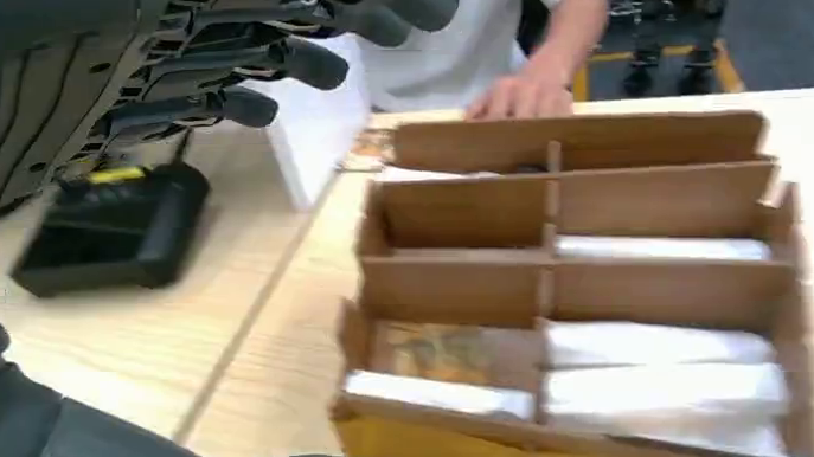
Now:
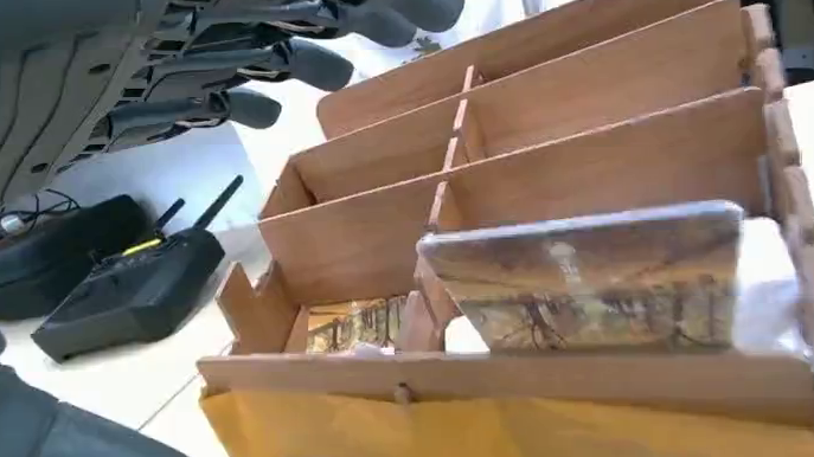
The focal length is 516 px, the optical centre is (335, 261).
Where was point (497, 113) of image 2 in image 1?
[575, 194]
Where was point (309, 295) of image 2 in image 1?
[391, 316]
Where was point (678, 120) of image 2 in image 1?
[729, 269]
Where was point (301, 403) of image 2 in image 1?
[433, 434]
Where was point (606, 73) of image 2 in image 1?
[668, 188]
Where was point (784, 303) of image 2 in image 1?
[773, 413]
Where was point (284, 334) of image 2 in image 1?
[366, 341]
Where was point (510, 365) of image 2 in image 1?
[621, 447]
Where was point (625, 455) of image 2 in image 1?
out of view
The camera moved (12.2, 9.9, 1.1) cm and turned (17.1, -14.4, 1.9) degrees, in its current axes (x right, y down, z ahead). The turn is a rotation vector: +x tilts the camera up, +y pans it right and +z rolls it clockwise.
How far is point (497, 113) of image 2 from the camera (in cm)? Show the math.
Same point in image 1: (575, 194)
Lens distortion: small
Without the rotation = (575, 194) rotated by (-17.1, 14.4, -1.9) degrees = (760, 340)
Parallax in x = 760 - 497 = 263 px
Pixels from centre = 760 - 335 = 425 px
Depth = (focal length * move right - pixels from centre * move ahead) / parallax = (516 * 12.2 - 425 * 1.1) / 263 = (6295.2 - 467.5) / 263 = 5827.7 / 263 = 22.2 cm
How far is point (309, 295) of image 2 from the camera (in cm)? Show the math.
Same point in image 1: (391, 316)
Lens distortion: small
Without the rotation = (391, 316) rotated by (-17.1, 14.4, -1.9) degrees = (546, 488)
Parallax in x = 546 - 309 = 237 px
Pixels from centre = 546 - 335 = 211 px
Depth = (focal length * move right - pixels from centre * move ahead) / parallax = (516 * 12.2 - 211 * 1.1) / 237 = (6295.2 - 232.1) / 237 = 6063.1 / 237 = 25.6 cm
